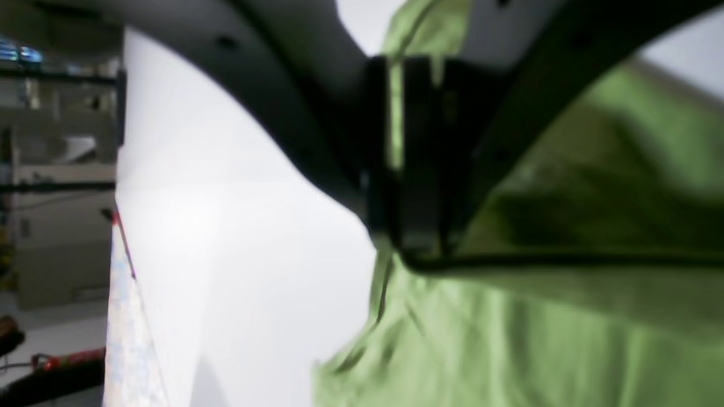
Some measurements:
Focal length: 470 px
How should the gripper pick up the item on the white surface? Pinch a fold and lift gently
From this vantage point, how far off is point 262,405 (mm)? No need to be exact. roughly 426 mm
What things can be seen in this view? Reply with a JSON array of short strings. ["black gripper", "green cloth", "white surface", "blurry background clutter"]
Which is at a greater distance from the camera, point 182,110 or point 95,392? point 95,392
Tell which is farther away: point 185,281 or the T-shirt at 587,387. point 185,281
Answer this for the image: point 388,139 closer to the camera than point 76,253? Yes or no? yes
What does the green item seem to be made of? Soft fabric
